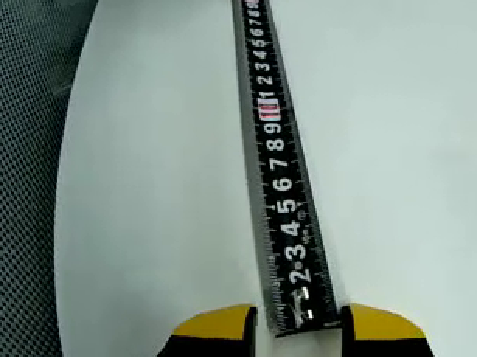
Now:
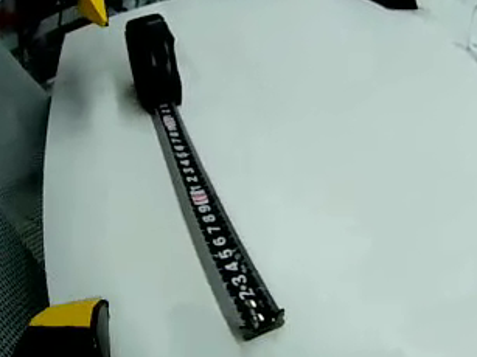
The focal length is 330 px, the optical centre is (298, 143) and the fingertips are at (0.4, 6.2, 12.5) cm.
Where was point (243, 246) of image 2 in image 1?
[312, 200]
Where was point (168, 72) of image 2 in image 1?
out of view
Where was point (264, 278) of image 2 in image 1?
[329, 257]
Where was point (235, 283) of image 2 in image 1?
[288, 255]
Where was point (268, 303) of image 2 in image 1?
[326, 300]
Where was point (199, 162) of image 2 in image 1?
[279, 57]
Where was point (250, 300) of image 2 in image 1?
[303, 287]
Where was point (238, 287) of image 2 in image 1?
[291, 263]
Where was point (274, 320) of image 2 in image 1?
[324, 324]
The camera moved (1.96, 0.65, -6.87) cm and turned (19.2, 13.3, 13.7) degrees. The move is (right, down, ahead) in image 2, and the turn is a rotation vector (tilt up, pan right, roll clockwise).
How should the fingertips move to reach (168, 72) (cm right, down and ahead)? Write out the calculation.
Same point in image 1: out of view, so can't triangulate
Depth by eye: about 30.2 cm
Right of the camera: about -12.8 cm
Down from the camera: about -7.0 cm
Offset = (right, down, depth) - fingertips = (-12.8, -7.0, 30.2) - (0.4, 6.2, 12.5) = (-13.2, -13.2, 17.7) cm
Between the fingers? no
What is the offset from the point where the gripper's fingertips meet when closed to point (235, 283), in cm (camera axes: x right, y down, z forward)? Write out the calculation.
Same point in image 1: (288, 255)
Lens distortion: large, but it has little effect on this depth
Corrected for the turn = (288, 255) rotated by (-19.2, -13.3, -13.7) degrees = (248, 415)
Disparity in y = 415 - 283 = 132 px
Pixels from centre = 415 - 143 = 272 px
Depth = (focal length * move down - pixels from centre * move ahead) / disparity = (330 * 0.65 - 272 * (-6.87)) / 132 = (214.5 - (-1868.64)) / 132 = 2083.14 / 132 = 15.8 cm
Right of the camera: about -3.2 cm
Down from the camera: about 7.3 cm
Offset = (right, down, depth) - fingertips = (-3.2, 7.3, 15.8) - (0.4, 6.2, 12.5) = (-3.6, 1.1, 3.3) cm
Between the fingers? no
